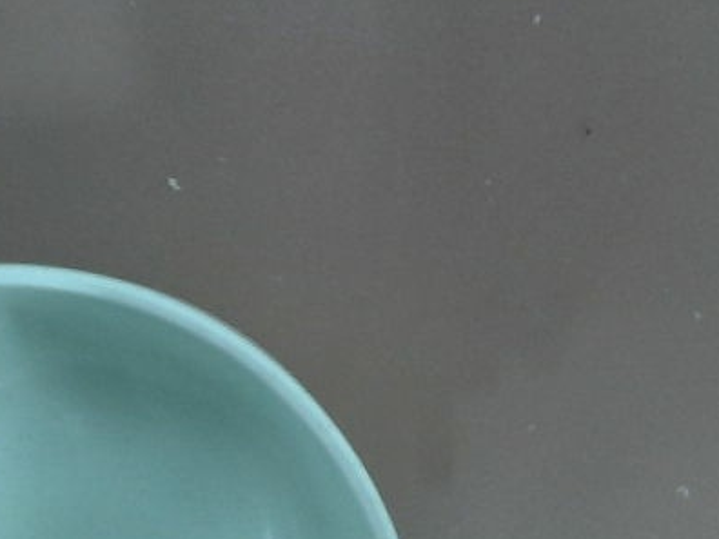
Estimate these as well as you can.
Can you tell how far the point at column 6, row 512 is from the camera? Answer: 0.187 m.
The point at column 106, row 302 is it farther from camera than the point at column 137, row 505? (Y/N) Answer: N.
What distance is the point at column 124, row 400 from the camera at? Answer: 0.185 m.
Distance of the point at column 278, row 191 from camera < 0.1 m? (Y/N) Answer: N.
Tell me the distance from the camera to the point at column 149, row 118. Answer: 0.184 m.
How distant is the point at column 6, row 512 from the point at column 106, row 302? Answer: 0.074 m.
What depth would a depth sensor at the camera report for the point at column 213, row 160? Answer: 0.185 m.
